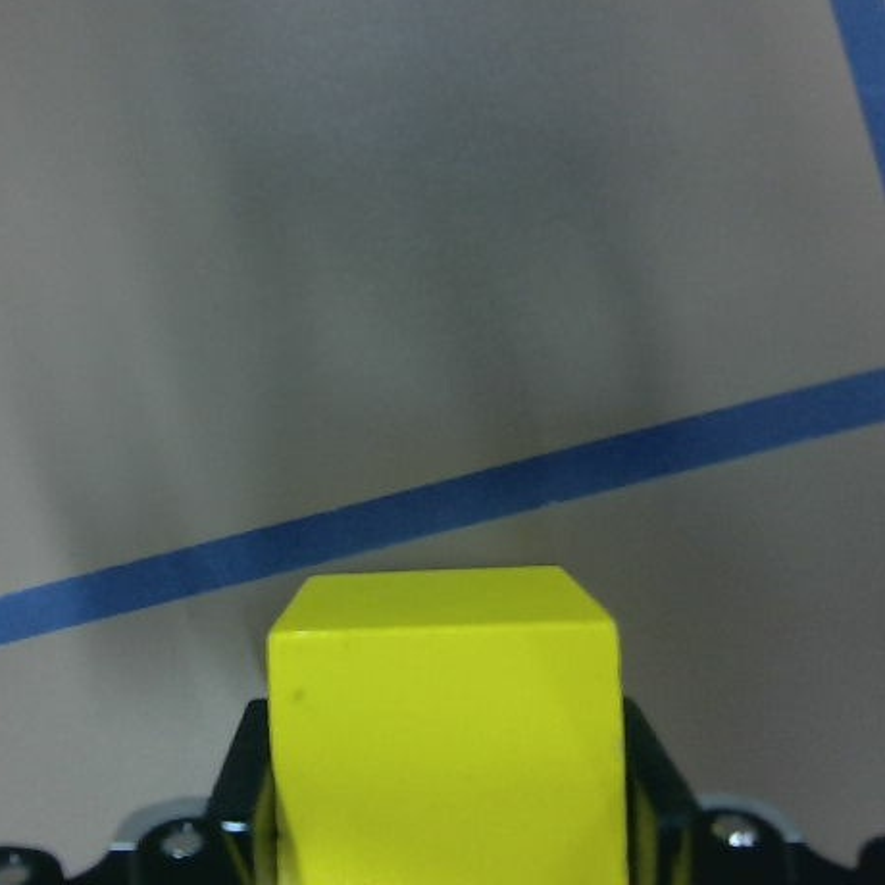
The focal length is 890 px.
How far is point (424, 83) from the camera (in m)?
0.18
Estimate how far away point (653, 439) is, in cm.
17.3
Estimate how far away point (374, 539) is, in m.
0.18
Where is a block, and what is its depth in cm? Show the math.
Location: (447, 726)
Endpoints: (272, 733), (622, 724)
Span in pixels = sqrt((622 - 272)**2 + (733 - 724)**2) = 350 px
True span ~ 4.9 cm
Depth = focal length * true span / span in pixels = 890 * 4.9 / 350 = 12.5 cm
